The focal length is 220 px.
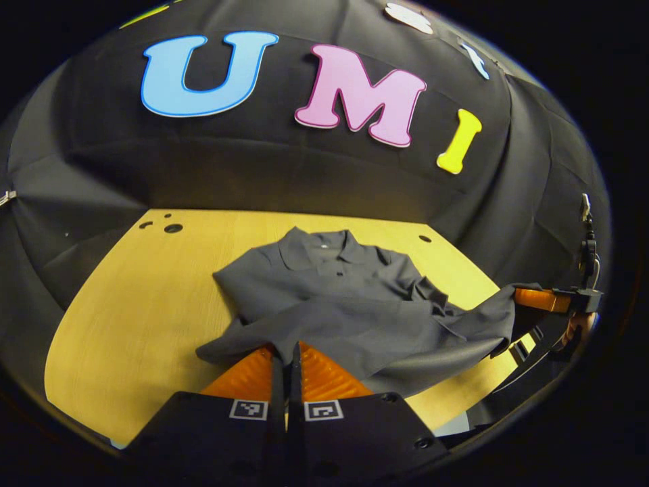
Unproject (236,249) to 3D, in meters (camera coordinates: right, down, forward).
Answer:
(-0.200, 0.016, 0.468)

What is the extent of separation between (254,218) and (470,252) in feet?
3.06

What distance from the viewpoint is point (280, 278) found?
0.38 m

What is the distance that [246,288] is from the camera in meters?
0.34

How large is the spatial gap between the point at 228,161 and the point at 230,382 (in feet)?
1.87

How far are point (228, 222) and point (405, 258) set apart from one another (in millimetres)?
497

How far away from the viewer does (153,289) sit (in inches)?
11.49

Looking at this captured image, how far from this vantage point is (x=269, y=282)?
364 mm

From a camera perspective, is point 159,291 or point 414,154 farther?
point 414,154

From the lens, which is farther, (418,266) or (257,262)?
(418,266)

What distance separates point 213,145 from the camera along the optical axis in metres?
0.44

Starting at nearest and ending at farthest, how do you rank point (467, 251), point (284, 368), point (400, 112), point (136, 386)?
point (284, 368) → point (136, 386) → point (400, 112) → point (467, 251)

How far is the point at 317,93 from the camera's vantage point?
41.4 cm

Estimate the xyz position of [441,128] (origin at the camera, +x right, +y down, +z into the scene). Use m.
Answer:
(0.406, -0.419, 0.539)

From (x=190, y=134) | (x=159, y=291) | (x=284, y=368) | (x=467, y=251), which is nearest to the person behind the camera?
(x=284, y=368)

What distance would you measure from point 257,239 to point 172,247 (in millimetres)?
214

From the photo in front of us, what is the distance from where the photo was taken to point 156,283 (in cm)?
30.6

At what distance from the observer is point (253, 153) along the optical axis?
1.634 feet

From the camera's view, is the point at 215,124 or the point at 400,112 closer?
the point at 215,124

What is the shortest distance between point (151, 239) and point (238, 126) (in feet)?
1.29

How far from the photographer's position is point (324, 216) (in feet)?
2.35

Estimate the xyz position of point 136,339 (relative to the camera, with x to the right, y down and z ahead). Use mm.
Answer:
(-267, 162, 195)

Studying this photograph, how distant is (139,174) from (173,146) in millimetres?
149
